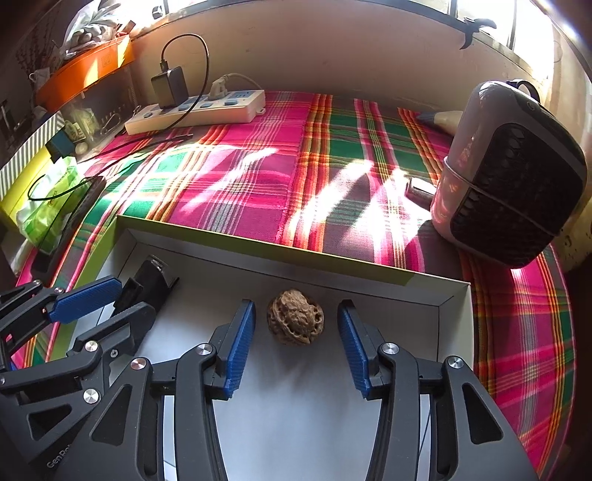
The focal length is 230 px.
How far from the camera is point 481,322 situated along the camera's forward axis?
117 mm

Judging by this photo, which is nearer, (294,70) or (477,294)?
(477,294)

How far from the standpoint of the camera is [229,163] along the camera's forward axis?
208 millimetres

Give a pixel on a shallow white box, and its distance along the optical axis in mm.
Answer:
(296, 274), 129 mm

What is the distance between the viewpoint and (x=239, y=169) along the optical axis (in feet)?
0.664

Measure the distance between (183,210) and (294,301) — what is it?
0.426ft

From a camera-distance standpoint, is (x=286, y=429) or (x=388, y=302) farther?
(x=388, y=302)

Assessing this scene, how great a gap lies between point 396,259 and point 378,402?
3.74 inches

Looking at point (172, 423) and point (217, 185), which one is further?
point (217, 185)

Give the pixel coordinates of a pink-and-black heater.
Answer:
[511,174]

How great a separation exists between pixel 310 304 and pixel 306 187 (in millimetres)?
112

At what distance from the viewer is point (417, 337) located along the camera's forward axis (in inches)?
4.54

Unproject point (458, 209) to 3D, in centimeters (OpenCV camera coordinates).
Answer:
(10.9, -2.6, 12.2)

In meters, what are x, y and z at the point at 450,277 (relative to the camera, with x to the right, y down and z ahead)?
(0.115, 0.022, 0.138)

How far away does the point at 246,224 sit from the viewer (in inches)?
6.51

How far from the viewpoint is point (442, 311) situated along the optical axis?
118 millimetres

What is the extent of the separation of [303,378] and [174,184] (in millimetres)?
200

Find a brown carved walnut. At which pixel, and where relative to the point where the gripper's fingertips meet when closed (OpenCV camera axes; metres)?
(295, 317), offset (-0.001, -0.005, -0.028)

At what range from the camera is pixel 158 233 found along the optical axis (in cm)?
13.6

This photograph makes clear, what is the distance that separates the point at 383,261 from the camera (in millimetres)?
147
